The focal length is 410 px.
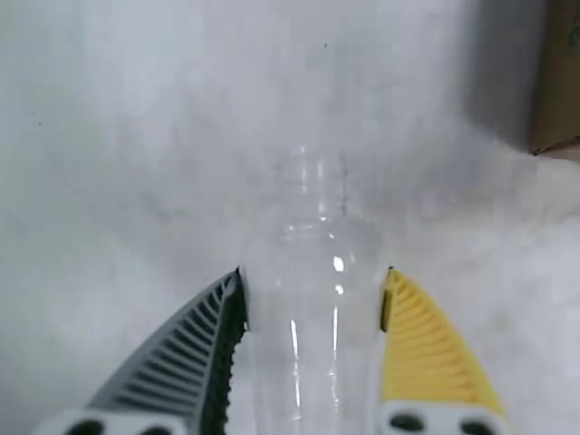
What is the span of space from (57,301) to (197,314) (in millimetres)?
117

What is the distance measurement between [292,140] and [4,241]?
14.1 centimetres

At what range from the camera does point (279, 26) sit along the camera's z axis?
0.19 m

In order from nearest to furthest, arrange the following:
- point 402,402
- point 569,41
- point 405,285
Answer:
point 402,402
point 405,285
point 569,41

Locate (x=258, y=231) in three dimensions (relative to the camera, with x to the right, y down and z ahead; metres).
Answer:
(-0.014, 0.006, 0.187)

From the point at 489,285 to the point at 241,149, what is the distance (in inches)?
5.03

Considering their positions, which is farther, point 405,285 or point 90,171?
point 90,171

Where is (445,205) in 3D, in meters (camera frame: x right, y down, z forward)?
(0.070, -0.005, 0.185)

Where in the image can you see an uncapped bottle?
(313, 344)

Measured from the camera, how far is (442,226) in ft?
0.61

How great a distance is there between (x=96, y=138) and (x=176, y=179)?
4.1 centimetres

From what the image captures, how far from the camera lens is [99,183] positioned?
0.623 ft

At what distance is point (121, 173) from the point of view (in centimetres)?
18.9

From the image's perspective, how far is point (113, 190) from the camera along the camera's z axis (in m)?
0.19

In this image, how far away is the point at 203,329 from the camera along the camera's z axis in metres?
0.10

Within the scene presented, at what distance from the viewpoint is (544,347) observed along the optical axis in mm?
184

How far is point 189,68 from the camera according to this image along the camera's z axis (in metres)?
0.19

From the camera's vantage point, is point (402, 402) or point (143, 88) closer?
point (402, 402)
